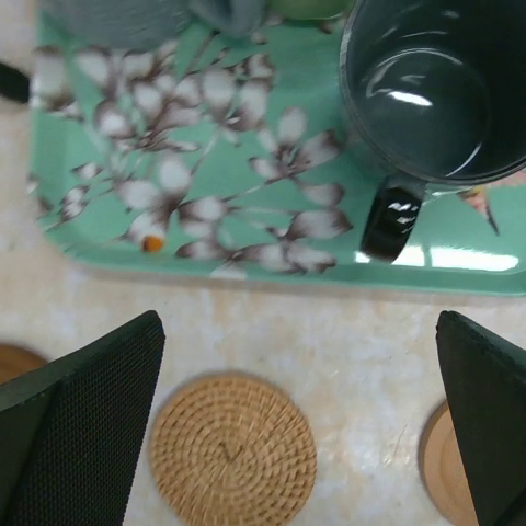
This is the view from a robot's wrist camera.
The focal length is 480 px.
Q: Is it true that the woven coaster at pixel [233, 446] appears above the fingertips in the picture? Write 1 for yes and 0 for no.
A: 0
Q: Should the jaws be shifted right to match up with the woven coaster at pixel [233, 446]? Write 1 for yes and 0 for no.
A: 0
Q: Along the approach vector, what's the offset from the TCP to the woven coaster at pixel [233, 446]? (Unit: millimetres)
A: 13 millimetres
